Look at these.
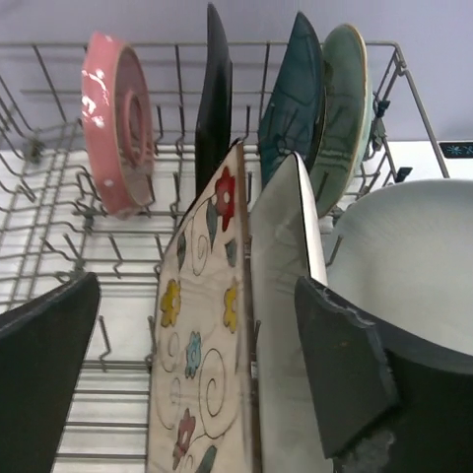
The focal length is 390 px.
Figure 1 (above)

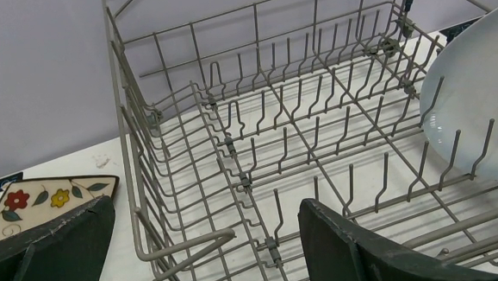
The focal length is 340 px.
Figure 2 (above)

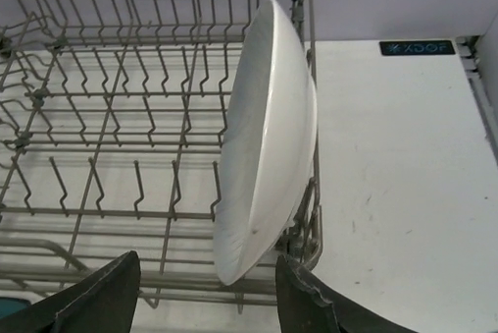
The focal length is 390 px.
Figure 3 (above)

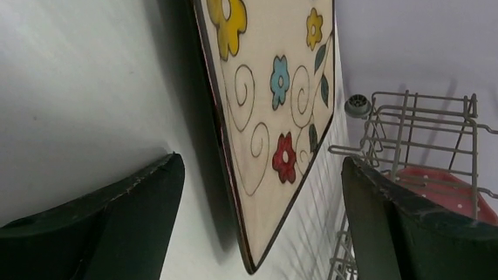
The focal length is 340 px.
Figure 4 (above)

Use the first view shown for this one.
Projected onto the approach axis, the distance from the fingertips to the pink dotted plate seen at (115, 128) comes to 21 centimetres.
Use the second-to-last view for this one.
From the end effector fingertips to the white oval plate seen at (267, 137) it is 6 centimetres.
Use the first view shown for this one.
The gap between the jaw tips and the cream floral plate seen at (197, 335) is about 14 centimetres.
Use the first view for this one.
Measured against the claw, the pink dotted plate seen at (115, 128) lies left.
